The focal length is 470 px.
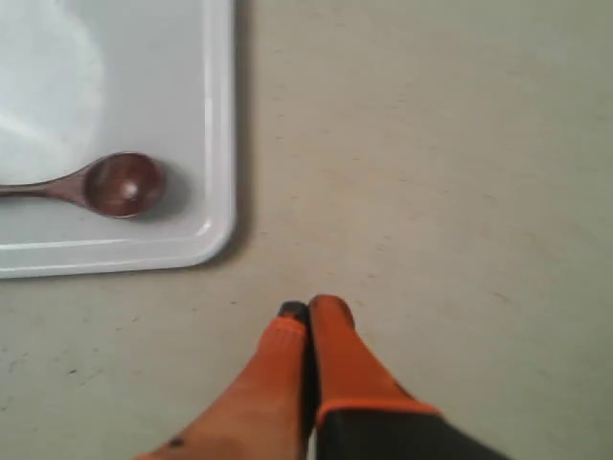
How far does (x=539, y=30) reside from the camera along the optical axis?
28.5 cm

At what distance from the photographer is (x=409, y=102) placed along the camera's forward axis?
29.0 cm

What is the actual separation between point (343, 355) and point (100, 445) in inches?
10.87

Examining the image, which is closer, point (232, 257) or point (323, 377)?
point (323, 377)

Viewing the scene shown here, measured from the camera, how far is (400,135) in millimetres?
290

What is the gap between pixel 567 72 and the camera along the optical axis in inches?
11.20

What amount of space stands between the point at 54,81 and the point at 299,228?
0.181 m

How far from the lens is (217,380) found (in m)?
0.295

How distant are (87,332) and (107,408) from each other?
0.162 feet

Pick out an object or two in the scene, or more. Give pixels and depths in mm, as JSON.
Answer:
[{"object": "tray", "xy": [215, 115], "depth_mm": 295}]

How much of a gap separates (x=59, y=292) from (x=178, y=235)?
3.30 inches

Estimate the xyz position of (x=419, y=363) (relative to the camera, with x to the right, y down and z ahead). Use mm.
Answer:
(69, 94, 288)

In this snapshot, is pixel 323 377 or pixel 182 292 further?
pixel 182 292

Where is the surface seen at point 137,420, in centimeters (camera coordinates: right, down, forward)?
(-10.4, 13.1, 29.6)

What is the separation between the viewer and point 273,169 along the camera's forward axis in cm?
29.5

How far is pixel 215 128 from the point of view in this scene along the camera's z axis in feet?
0.968

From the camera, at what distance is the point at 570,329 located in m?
0.285
